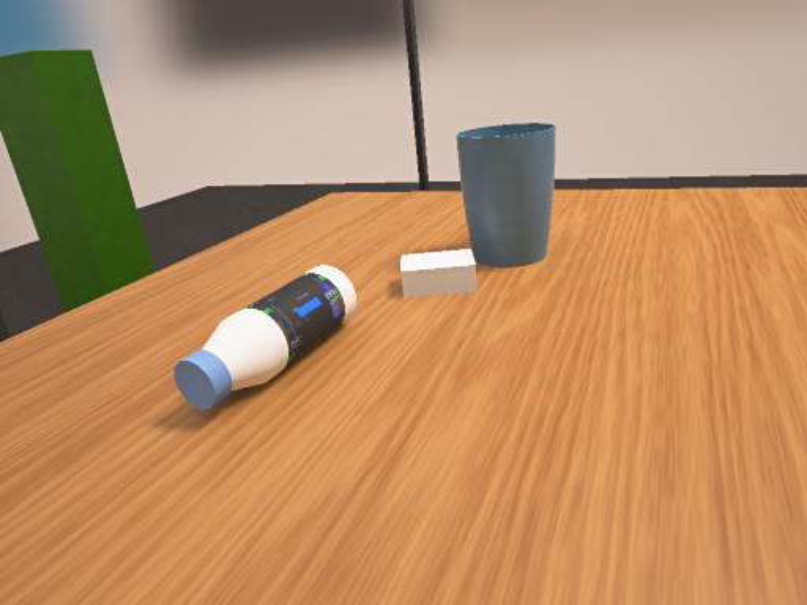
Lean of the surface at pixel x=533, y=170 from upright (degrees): 2
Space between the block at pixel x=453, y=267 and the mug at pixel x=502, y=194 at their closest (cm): 2.0
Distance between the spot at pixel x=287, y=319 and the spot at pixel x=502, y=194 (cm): 21.6
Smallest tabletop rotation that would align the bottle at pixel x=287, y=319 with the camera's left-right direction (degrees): 63
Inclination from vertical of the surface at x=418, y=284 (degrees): 0
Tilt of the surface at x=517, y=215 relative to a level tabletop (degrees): 85
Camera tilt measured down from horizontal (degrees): 22
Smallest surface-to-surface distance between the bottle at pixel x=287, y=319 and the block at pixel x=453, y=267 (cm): 5.6
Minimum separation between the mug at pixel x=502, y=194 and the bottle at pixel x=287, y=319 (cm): 14.4
